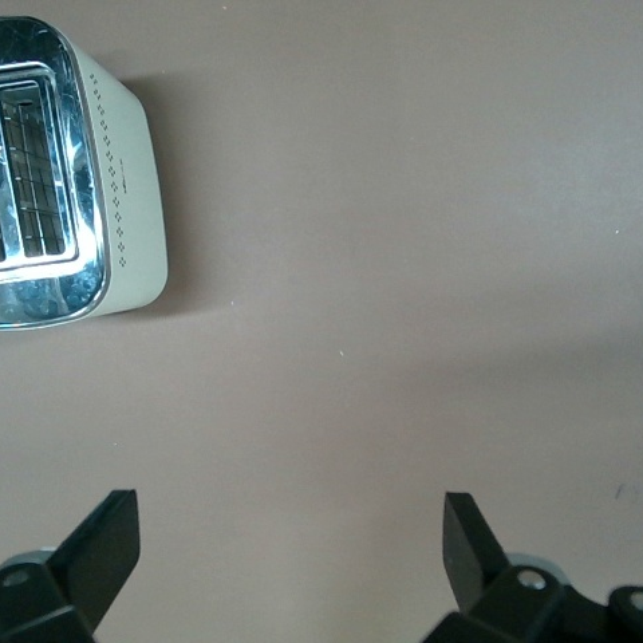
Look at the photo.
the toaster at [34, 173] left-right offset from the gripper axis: 0.246 metres left.
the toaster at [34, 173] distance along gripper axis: 0.307 metres.
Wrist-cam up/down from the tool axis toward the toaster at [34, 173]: Up.
